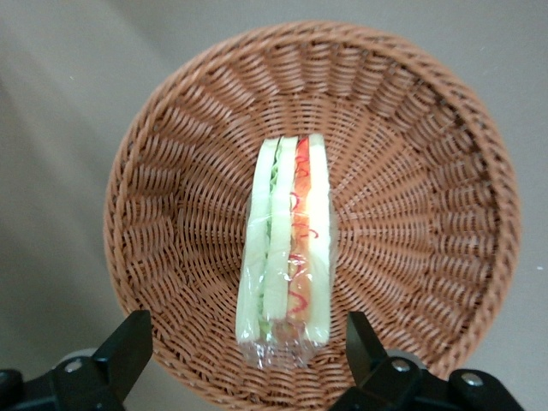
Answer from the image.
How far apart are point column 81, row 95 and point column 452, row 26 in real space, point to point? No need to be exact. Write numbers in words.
thirty-one centimetres
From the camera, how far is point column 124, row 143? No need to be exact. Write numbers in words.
twenty-three centimetres
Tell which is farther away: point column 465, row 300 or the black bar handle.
no black bar handle in view
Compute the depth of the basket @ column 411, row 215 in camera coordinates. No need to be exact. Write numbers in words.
twenty-seven centimetres
